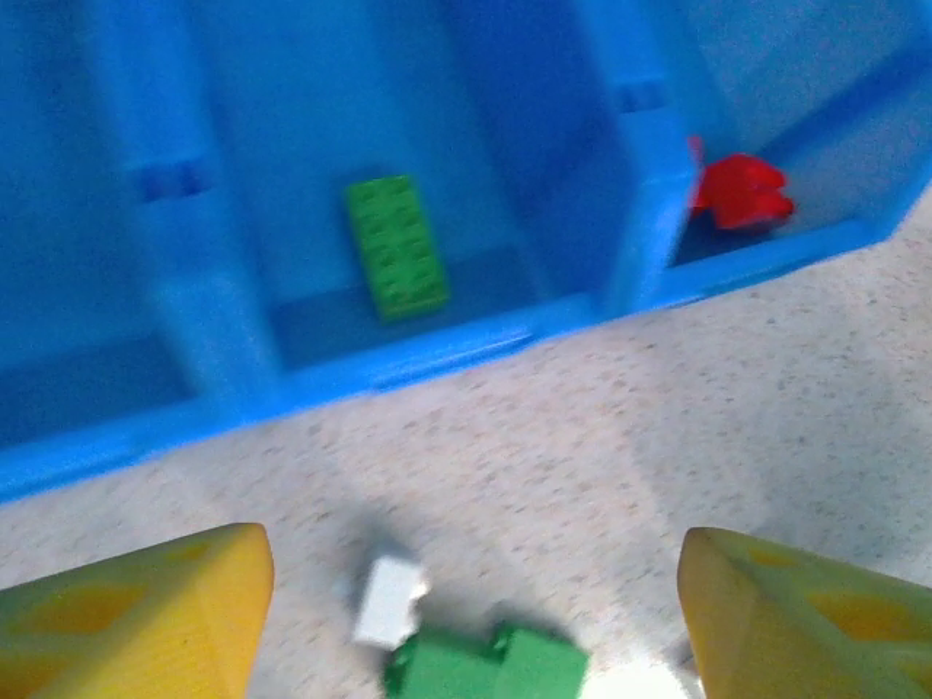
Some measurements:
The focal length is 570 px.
Query: Tell me the actual length of the green brick at [392, 245].
Result: My estimate is 6.6 cm.
Query: how far apart the red brick at [741, 192] and the green brick at [392, 245]
Result: The distance is about 17.0 cm.
Query: 1 cm of clearance, enough for the green brick at [392, 245]? True or false?
Result: False.
Query: Test: the small white brick at [388, 599] width greater than 0.96 cm? True or false?
Result: True.
Query: Which would the camera see as farther away: the small white brick at [388, 599] or the red brick at [741, 192]?
Result: The red brick lies farther out.
Query: Please report the distance between the lens and the green brick at [392, 245].
Result: The green brick at [392, 245] sits about 25.8 cm away.
